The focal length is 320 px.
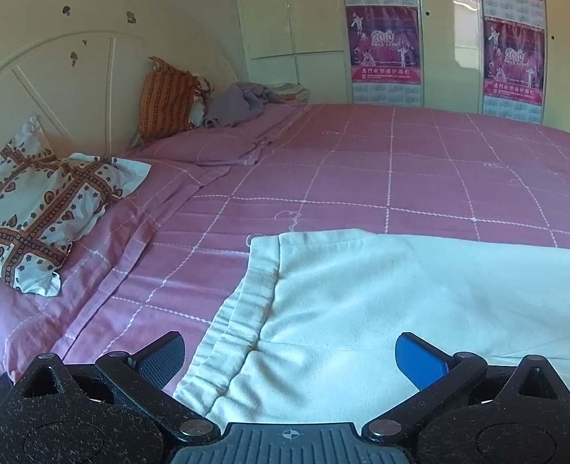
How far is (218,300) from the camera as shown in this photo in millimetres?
410

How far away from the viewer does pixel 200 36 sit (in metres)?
1.21

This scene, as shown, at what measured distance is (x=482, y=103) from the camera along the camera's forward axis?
1466mm

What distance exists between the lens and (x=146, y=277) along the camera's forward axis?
1.565ft

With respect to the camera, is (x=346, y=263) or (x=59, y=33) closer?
(x=346, y=263)

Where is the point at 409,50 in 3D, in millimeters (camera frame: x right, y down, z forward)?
(659, -999, 1453)

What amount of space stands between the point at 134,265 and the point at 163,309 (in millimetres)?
146

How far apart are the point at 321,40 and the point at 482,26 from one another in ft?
3.00

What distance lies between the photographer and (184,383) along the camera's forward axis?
0.30m

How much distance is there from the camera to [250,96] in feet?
3.74

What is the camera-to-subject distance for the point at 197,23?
1.18 meters

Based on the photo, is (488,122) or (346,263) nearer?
(346,263)

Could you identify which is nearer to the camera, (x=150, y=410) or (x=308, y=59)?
(x=150, y=410)

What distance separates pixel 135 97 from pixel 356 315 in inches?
38.40

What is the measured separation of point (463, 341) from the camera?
0.29 meters

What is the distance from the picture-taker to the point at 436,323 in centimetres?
31.4

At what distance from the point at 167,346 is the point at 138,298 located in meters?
0.36

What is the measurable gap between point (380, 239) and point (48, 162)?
735 mm

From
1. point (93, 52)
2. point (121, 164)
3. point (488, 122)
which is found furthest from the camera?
point (488, 122)

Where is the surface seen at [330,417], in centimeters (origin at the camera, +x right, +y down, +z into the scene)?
(3.9, 15.7, 23.9)

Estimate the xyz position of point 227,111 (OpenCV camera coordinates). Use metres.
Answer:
(-0.205, -0.435, 1.088)

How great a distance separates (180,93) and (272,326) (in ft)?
3.02

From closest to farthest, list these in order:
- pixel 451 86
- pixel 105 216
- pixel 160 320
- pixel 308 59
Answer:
pixel 160 320, pixel 105 216, pixel 451 86, pixel 308 59
